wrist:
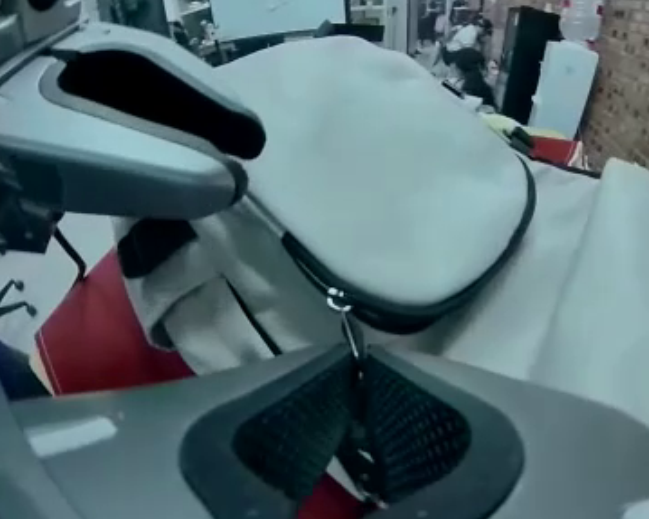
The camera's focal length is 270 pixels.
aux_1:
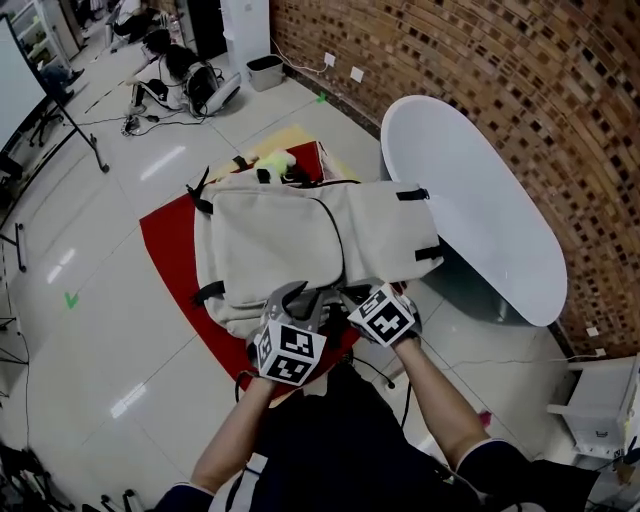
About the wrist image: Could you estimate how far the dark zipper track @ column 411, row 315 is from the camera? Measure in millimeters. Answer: 151
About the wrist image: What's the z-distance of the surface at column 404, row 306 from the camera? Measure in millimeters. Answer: 152
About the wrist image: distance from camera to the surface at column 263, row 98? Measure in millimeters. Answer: 198
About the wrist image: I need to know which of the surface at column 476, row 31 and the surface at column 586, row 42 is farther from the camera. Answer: surface at column 476, row 31
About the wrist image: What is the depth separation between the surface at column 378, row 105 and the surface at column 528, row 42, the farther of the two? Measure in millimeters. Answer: 1045
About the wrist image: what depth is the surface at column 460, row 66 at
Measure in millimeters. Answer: 1346
